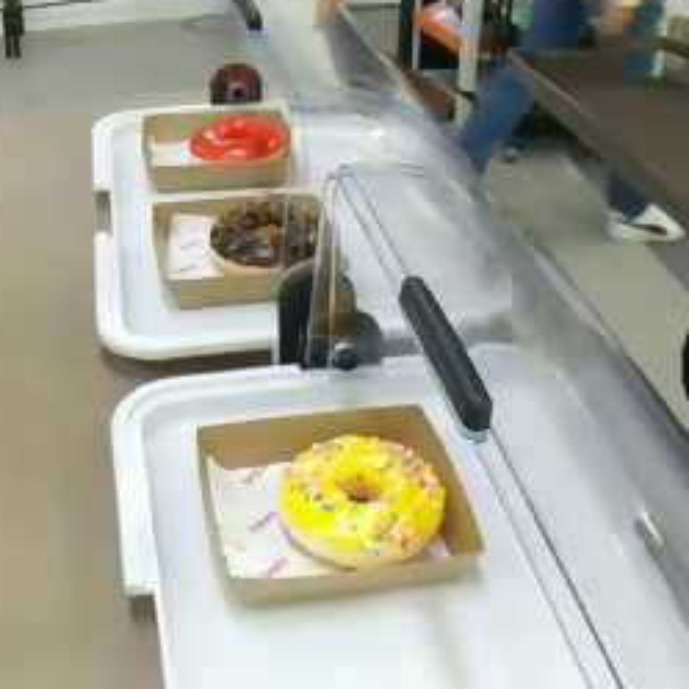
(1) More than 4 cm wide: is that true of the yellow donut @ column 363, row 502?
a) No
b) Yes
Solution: b
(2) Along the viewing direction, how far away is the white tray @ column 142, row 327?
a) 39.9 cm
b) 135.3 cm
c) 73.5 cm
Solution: c
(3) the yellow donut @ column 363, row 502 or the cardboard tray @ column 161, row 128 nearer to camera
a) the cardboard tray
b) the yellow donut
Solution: b
